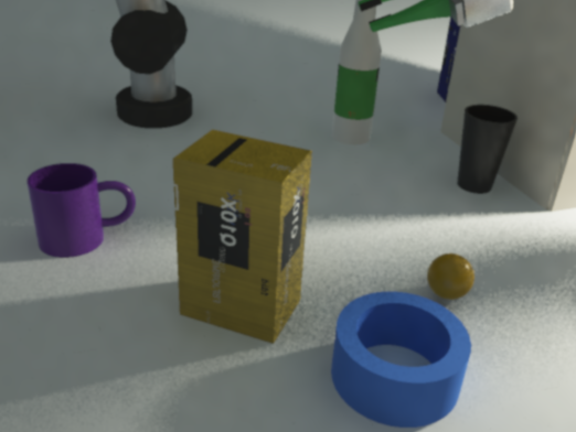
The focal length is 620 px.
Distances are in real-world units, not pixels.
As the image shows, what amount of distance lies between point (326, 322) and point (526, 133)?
41.3 centimetres

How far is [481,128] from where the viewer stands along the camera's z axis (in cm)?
76.1

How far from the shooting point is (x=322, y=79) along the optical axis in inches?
46.60

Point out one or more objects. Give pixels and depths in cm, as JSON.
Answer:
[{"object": "box", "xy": [241, 231], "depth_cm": 50.0}, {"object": "mug", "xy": [72, 211], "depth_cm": 61.7}, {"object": "bottle", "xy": [358, 73], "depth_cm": 87.2}]

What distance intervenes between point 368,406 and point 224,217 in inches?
7.30

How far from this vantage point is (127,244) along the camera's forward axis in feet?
2.194

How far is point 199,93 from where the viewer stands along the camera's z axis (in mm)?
1083

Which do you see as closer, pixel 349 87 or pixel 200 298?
pixel 200 298

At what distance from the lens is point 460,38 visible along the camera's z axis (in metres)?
0.908

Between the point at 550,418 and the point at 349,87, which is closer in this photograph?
the point at 550,418

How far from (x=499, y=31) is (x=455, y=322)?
0.485 m

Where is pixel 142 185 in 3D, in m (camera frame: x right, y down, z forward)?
(-0.184, -0.038, 0.783)

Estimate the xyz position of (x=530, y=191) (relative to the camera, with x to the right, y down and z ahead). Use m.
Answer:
(0.320, -0.033, 0.808)

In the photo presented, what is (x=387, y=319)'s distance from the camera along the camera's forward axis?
1.761 ft

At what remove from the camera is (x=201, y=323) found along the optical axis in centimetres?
56.5

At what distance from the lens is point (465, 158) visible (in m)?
0.798

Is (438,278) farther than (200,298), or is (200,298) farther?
(438,278)

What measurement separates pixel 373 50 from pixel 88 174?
0.432 meters
